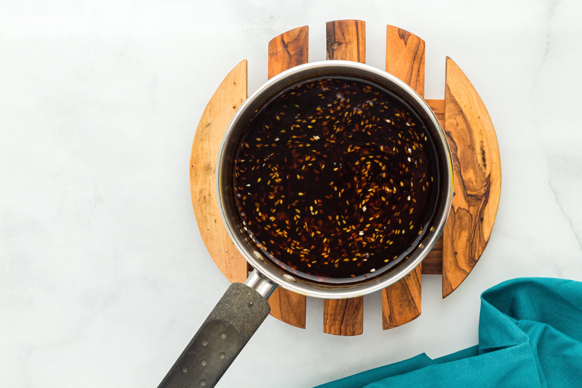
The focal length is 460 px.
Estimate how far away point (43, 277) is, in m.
0.387
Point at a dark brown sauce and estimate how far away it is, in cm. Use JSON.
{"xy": [336, 179], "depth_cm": 30.2}
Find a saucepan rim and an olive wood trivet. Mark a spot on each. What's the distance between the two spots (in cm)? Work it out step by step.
Saucepan rim: pixel (228, 180), depth ≈ 30.1 cm
Olive wood trivet: pixel (462, 146), depth ≈ 31.7 cm
Gap in the image plane ≈ 16.0 cm
Depth gap = 31.7 − 30.1 = 1.6 cm
Straight-line distance = √(gap in the image plane² + depth gap²) = √(16.0² + 1.6²) = 16.1 cm
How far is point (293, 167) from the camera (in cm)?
30.3
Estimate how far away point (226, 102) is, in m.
0.325
